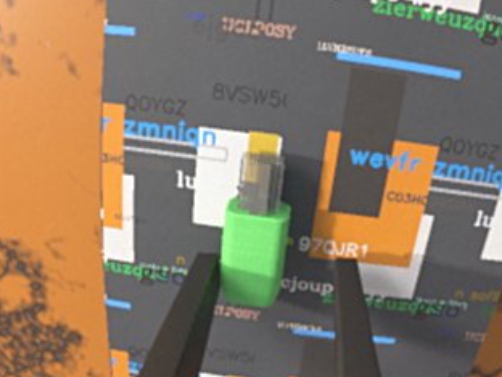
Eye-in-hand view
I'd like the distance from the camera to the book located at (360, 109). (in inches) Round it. 6 inches.
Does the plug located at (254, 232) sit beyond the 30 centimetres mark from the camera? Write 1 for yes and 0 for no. 0
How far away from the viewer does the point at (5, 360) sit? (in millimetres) Looks like 223 millimetres.
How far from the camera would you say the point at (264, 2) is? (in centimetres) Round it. Its depth is about 14 centimetres.
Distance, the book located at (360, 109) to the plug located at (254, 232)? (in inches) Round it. Around 2 inches, point to point.
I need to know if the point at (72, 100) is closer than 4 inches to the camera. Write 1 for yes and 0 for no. 0
